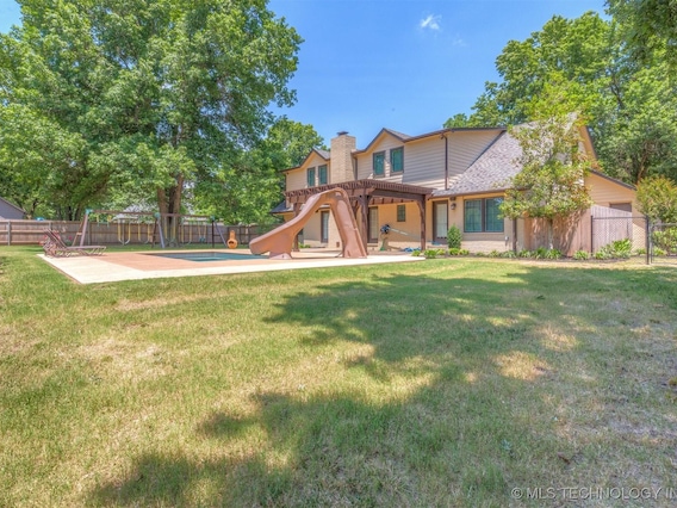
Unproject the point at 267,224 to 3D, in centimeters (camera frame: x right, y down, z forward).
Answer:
(-459, -191, 2437)

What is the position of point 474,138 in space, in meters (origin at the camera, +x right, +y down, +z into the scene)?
(6.87, -5.77, 18.46)

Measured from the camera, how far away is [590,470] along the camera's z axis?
1846 mm

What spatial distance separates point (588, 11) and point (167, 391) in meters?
36.1

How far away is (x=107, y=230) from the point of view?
24649mm

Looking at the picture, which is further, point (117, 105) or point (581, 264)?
point (117, 105)

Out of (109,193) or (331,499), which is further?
(109,193)

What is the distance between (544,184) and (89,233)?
25.2 m

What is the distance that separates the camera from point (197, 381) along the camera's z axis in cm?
293

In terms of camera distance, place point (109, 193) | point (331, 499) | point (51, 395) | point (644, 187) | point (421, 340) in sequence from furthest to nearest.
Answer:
point (109, 193)
point (644, 187)
point (421, 340)
point (51, 395)
point (331, 499)

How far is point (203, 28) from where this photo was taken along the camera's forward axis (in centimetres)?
1984

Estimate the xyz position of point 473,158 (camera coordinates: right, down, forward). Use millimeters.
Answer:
(6819, -4821, 18494)

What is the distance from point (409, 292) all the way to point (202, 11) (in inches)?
810

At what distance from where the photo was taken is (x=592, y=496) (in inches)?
66.7

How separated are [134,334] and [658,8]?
9.54 metres

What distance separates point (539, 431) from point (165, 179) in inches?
765

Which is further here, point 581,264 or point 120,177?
point 120,177

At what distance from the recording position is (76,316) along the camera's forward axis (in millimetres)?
4798

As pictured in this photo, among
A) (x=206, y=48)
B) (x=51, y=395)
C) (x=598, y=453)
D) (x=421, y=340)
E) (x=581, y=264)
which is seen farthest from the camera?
(x=206, y=48)

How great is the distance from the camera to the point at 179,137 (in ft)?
70.5

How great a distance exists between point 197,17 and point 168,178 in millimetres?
8791

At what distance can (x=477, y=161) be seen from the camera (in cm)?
1826

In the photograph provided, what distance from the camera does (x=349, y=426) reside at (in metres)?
2.22
